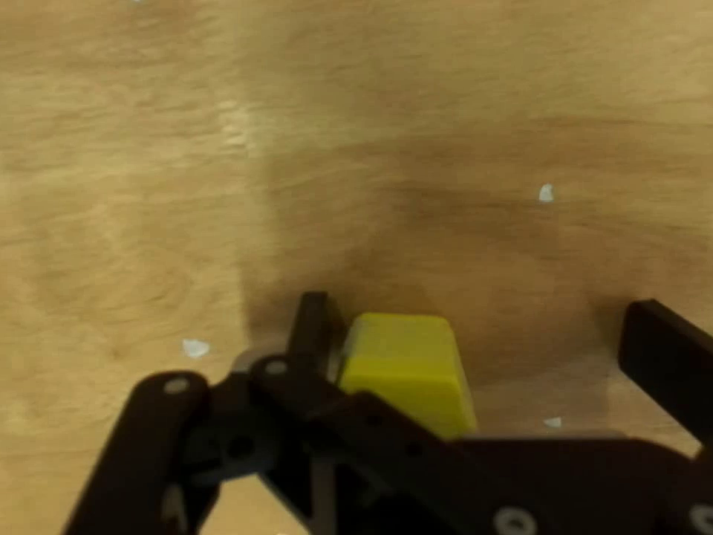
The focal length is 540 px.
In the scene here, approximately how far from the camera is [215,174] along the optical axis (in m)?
0.158

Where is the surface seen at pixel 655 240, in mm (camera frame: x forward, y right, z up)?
(151, 85, 8)

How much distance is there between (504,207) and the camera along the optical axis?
0.153 meters

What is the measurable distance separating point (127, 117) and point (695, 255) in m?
0.166

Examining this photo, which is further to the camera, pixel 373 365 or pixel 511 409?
pixel 511 409

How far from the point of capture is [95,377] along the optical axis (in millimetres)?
179

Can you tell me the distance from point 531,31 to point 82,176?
0.132m

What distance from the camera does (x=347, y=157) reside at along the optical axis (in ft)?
0.505

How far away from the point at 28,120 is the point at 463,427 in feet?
0.480

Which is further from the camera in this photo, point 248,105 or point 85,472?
point 85,472

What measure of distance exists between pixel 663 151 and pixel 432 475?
11.8cm

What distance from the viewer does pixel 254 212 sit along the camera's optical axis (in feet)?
0.524

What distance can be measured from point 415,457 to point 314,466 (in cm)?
2.3

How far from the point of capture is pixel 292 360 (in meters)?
0.117

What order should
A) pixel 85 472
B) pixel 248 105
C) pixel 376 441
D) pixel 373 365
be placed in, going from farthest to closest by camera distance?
pixel 85 472, pixel 248 105, pixel 373 365, pixel 376 441

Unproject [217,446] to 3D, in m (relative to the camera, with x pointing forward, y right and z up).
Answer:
(0.112, -0.028, -0.036)

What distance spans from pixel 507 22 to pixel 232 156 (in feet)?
0.273

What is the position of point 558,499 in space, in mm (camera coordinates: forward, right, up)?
(80, 30, -35)

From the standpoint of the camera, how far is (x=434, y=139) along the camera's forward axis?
15.1cm

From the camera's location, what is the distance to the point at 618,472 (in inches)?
3.37

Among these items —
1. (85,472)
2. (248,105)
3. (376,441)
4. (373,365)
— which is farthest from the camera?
(85,472)

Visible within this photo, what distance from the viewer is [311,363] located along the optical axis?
0.123 m

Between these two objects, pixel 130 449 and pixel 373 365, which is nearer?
pixel 130 449
